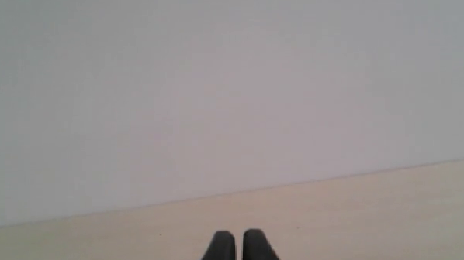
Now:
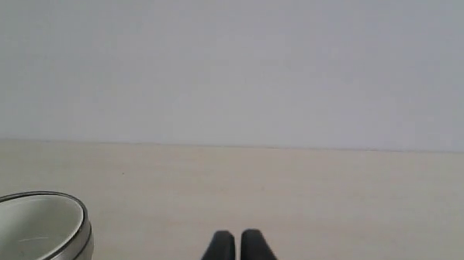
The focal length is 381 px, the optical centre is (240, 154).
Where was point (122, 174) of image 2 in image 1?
[157, 235]
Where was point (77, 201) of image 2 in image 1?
out of view
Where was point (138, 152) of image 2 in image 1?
[168, 211]
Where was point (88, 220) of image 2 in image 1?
out of view
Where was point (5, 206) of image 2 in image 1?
out of view
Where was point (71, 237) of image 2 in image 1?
out of view
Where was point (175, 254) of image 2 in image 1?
out of view
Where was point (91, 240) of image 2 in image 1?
out of view
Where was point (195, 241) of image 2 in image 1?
out of view
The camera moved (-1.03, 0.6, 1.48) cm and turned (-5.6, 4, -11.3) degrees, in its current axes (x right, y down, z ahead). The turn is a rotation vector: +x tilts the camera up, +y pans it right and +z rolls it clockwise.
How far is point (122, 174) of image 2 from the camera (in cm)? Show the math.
Match in image 1: (157, 235)
Lens distortion: small
Corrected for the turn = (157, 235) rotated by (5.6, -4, 11.3) degrees = (119, 178)
Disparity in y = 178 - 174 = 4 px, too small to triangulate
Depth: about 60.8 cm
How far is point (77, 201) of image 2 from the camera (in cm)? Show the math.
Match in image 1: out of view, so can't triangulate
Depth: about 38.3 cm
